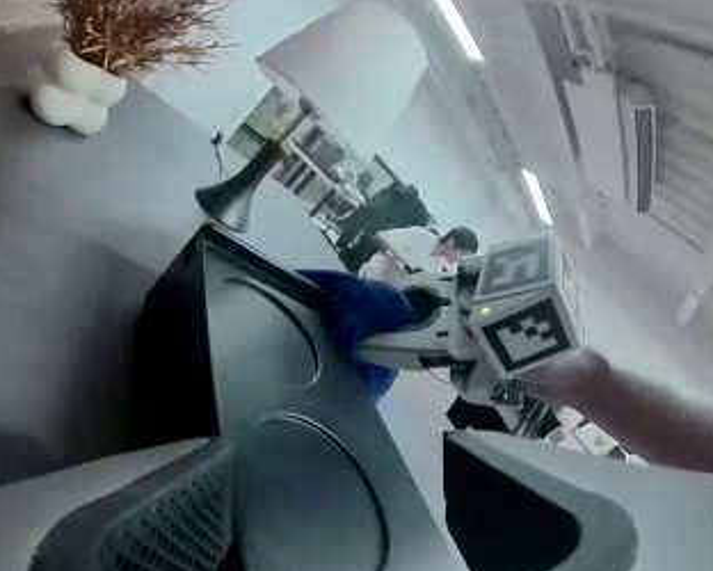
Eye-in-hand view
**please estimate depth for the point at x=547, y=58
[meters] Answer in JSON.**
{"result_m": 2.13}

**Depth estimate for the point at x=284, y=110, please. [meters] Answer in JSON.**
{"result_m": 3.26}

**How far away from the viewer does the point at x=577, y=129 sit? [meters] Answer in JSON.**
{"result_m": 2.55}

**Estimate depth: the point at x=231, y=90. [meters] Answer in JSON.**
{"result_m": 2.88}

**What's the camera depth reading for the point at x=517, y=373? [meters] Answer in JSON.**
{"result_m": 0.25}

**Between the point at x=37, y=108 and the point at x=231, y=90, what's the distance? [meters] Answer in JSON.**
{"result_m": 3.25}

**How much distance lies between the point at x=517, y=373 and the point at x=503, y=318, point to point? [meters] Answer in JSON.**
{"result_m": 0.05}

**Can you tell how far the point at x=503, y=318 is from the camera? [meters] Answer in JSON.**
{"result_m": 0.23}

